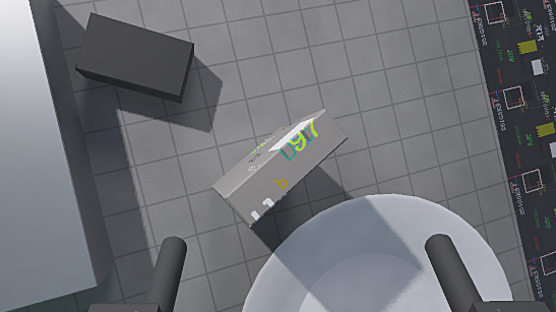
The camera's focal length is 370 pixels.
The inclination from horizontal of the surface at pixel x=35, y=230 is 0°.
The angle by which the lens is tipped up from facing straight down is 14°.
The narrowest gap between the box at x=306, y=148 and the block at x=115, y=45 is 5.0 cm.
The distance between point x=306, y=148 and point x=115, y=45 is 12.1 cm.
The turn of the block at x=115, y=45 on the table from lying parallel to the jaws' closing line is 14°.
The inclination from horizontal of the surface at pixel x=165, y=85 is 1°.
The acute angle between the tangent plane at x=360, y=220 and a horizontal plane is 30°.
